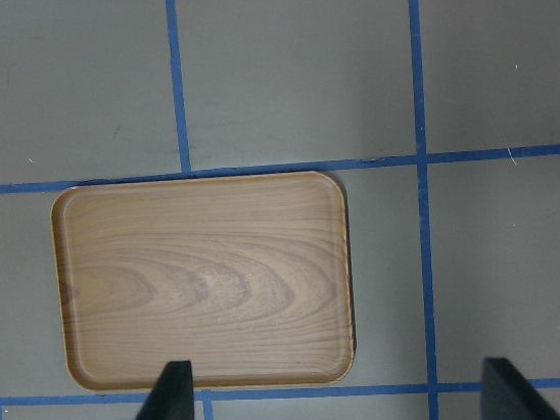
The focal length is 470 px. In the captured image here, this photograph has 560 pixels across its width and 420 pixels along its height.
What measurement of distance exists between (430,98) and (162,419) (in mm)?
427

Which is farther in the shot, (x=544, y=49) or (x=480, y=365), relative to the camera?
(x=480, y=365)

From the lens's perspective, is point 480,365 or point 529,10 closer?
point 529,10

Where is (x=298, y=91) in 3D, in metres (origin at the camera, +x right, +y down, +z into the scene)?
(0.019, -0.121, 0.482)

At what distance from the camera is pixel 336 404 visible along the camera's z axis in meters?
0.51

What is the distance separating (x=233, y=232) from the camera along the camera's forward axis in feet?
1.65

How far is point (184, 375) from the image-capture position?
140mm

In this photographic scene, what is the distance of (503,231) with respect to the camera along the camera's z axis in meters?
0.48

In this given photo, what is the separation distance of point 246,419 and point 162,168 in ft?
0.94

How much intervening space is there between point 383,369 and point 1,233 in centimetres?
44.0

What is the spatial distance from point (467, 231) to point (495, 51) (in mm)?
181

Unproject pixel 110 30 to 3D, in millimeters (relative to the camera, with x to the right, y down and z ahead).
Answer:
(-175, -187, 494)

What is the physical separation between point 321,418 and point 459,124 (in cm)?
34.4

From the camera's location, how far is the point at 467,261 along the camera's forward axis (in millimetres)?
483

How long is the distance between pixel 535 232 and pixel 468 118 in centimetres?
13.5

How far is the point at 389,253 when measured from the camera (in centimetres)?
49.0

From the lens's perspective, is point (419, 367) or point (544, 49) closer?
point (544, 49)

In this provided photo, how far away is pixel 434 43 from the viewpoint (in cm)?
46.3

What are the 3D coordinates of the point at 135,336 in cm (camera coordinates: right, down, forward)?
(-15.8, 13.8, 52.7)

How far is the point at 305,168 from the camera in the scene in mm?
490

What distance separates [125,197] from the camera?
51.1 centimetres
